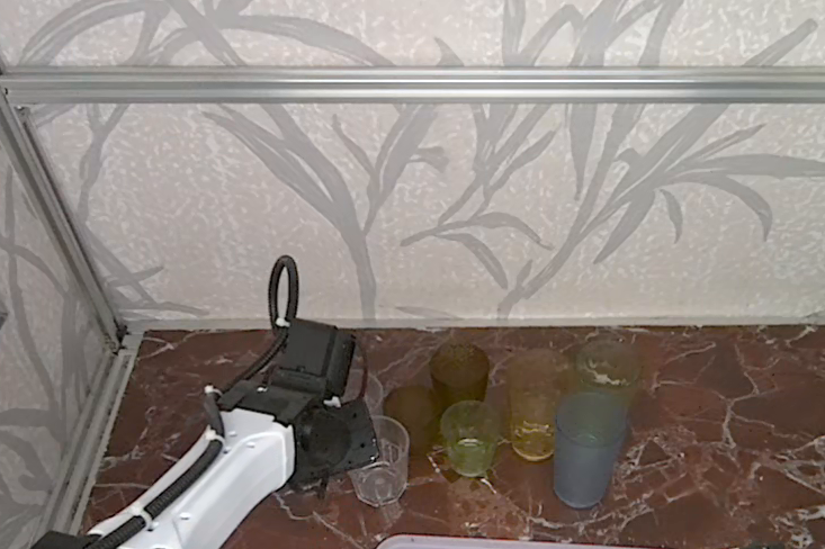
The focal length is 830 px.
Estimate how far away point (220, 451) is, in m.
0.602
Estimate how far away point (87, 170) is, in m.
1.075
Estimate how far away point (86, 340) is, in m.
1.225
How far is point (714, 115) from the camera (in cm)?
103.7
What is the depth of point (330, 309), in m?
1.271
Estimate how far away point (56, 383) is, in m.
1.138
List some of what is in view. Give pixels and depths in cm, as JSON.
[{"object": "green short glass", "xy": [472, 428], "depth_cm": 107.2}, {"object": "tall yellow glass", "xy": [529, 380], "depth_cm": 104.8}, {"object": "tall green glass", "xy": [608, 352], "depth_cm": 127.0}, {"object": "tall blue frosted glass", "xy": [592, 422], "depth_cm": 103.5}]
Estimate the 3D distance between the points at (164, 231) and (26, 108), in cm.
22.7
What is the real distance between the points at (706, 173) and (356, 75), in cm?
46.9
